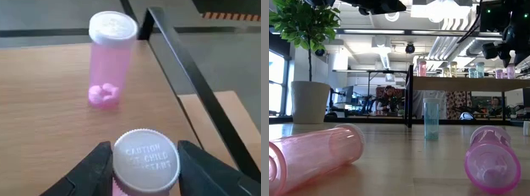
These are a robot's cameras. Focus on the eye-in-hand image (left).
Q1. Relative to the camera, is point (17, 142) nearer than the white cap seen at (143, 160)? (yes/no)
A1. No.

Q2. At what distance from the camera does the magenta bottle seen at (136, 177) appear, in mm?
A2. Maybe 94mm.

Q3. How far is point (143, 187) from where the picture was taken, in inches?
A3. The camera is 3.6in from point (143, 187).

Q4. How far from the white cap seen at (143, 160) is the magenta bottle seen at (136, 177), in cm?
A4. They're about 0.7cm apart.

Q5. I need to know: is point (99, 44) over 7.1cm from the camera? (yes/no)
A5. Yes.

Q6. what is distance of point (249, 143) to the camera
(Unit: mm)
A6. Around 387mm.

